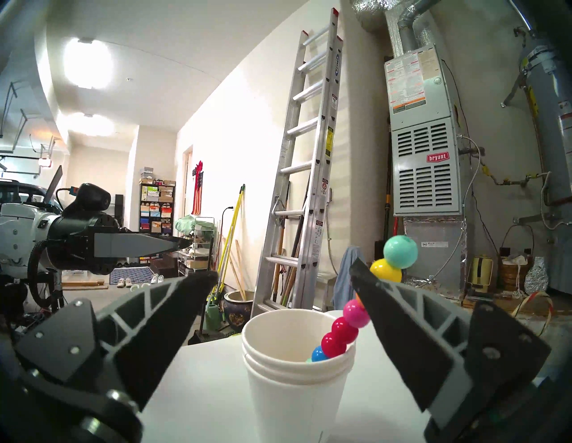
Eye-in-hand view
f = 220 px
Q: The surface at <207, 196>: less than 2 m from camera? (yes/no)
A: No.
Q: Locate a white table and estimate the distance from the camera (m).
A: <201, 402>, 0.21 m
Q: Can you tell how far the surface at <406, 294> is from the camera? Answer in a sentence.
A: From where the picture was taken, the surface at <406, 294> is about 0.08 m away.
